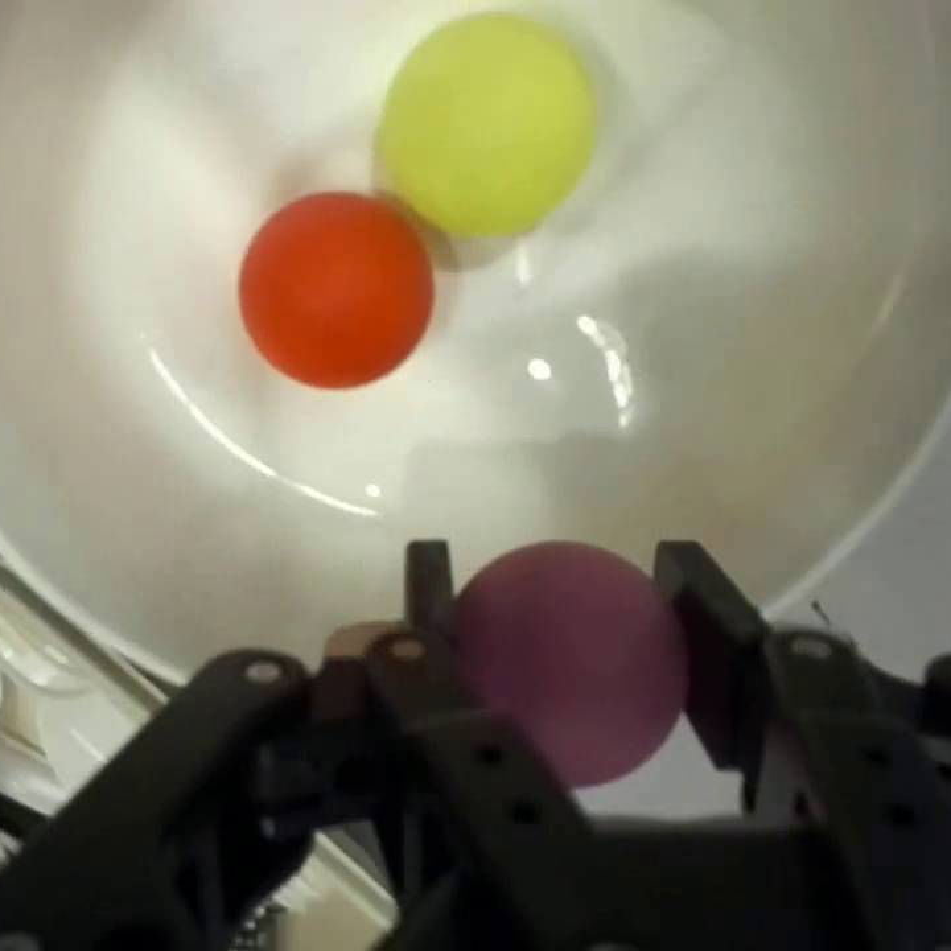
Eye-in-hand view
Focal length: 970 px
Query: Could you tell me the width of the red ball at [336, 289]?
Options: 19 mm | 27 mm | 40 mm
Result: 40 mm
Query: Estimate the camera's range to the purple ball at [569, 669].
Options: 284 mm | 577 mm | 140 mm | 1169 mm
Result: 140 mm
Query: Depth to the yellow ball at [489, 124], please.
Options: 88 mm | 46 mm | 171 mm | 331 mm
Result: 171 mm
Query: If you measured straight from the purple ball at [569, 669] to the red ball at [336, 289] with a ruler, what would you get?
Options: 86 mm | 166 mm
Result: 86 mm
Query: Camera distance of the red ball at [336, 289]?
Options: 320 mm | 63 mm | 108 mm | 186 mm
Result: 186 mm
